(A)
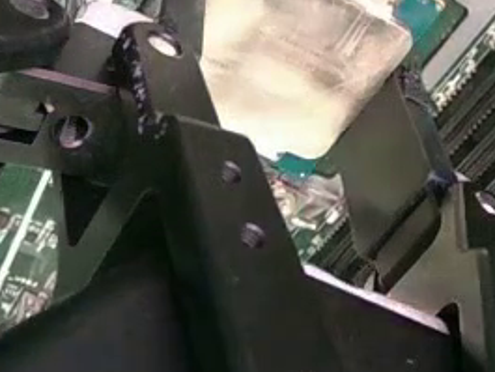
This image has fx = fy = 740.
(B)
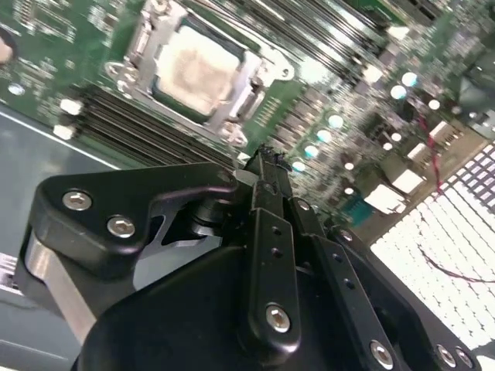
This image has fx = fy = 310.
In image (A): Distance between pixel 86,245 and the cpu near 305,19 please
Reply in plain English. Just about 2.5 in.
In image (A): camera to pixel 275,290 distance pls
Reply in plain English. Close to 2.9 in.
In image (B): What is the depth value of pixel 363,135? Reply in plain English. Around 8.4 in.
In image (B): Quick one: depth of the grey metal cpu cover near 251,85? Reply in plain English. Depth: 7.6 in.
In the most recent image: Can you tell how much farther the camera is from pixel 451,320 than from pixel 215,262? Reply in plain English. 2.9 in more distance.
